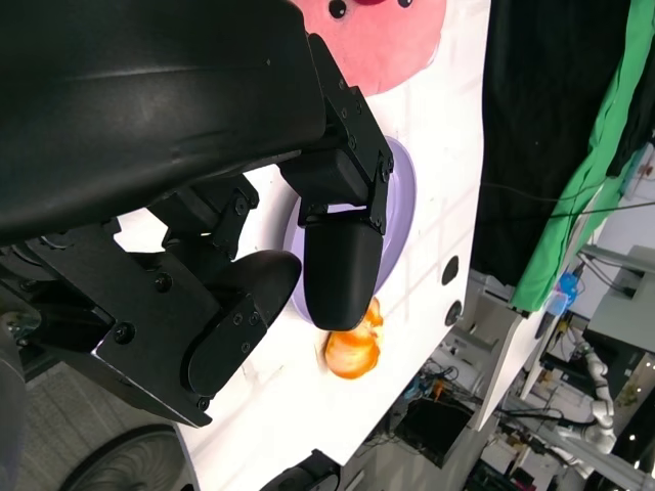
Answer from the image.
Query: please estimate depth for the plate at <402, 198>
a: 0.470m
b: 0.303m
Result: a
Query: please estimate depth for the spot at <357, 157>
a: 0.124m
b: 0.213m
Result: a
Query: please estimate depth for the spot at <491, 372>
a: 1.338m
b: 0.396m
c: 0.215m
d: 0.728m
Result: a
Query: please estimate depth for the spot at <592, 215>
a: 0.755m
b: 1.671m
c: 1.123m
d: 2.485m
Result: c
